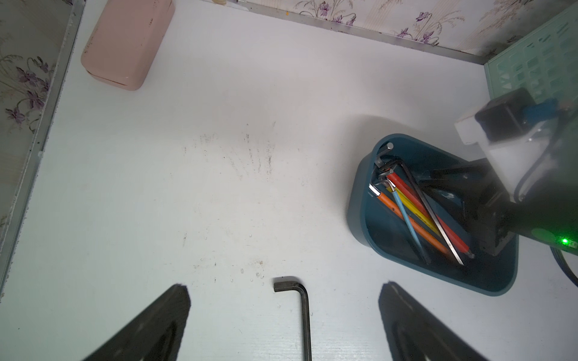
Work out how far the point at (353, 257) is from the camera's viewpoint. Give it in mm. ~312mm.
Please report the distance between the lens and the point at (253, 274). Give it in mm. ~282mm.
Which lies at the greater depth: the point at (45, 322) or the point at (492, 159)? The point at (45, 322).
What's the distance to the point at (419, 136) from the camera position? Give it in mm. ~379mm.
